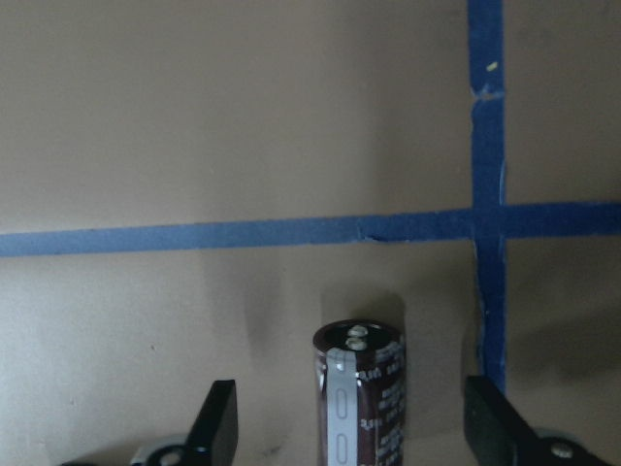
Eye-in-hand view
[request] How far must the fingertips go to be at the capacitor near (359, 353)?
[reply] Approximately 31 millimetres.
